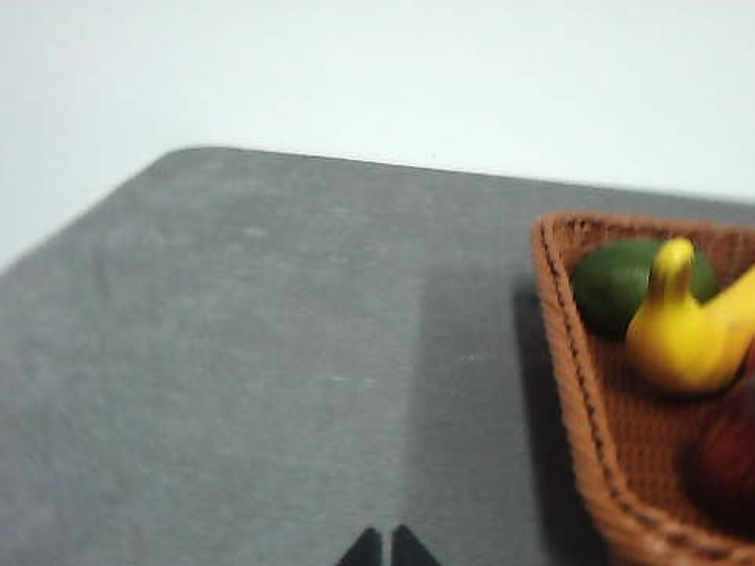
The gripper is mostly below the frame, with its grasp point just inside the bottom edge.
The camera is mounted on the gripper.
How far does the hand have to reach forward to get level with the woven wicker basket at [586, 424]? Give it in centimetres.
12.8 centimetres.
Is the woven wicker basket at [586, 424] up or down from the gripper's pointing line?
Down.
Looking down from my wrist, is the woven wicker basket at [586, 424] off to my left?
No.
